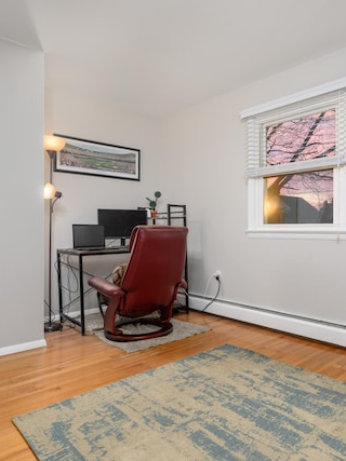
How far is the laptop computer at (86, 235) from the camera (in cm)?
349.4
